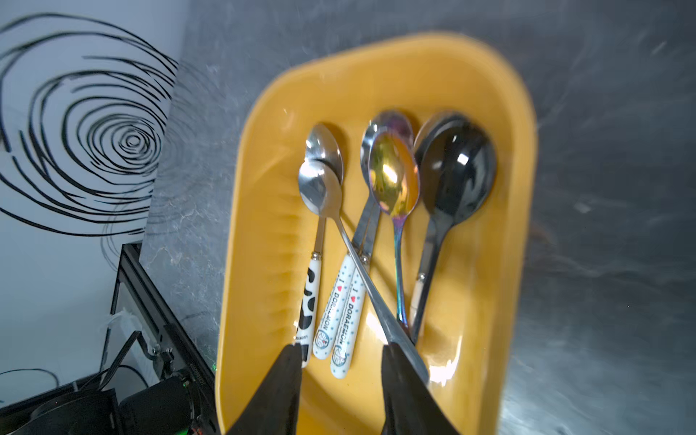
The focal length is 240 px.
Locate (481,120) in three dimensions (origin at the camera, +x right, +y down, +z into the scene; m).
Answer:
(0.072, -0.046, 0.125)

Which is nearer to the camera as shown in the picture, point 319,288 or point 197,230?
point 319,288

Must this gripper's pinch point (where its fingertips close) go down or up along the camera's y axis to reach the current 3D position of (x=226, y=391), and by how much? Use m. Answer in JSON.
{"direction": "down", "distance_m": 0.066}

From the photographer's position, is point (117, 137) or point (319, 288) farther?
point (117, 137)

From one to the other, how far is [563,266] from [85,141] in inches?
23.03

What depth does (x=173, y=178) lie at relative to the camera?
0.369 metres

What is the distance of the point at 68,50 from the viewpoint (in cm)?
33.2

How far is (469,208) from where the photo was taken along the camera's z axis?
13.4 cm

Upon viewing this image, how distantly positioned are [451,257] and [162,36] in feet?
1.741

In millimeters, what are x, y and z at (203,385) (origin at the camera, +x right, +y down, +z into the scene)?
(-162, 187, 288)

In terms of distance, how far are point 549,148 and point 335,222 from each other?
13.6cm

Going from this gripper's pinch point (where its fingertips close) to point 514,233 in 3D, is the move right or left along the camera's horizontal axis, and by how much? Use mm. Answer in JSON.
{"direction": "right", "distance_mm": 59}

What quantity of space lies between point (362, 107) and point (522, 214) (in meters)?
0.113

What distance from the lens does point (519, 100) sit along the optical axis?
85 millimetres

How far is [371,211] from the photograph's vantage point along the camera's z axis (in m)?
0.177

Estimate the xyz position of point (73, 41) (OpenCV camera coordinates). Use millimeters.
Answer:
(-367, -224, 333)

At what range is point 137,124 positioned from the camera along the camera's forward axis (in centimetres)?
41.6

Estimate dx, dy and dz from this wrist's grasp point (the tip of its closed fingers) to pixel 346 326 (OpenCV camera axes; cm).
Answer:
(0.4, 2.3, 8.0)

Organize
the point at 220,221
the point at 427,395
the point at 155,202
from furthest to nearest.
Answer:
1. the point at 155,202
2. the point at 220,221
3. the point at 427,395

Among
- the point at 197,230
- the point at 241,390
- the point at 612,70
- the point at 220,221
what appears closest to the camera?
the point at 612,70

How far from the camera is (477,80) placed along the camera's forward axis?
102mm

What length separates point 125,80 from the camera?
38.6cm

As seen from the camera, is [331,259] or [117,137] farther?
[117,137]

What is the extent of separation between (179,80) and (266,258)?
34.0 cm

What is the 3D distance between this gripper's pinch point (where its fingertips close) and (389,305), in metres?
0.082

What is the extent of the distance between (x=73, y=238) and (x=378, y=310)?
1.757 ft

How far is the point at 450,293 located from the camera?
149 millimetres
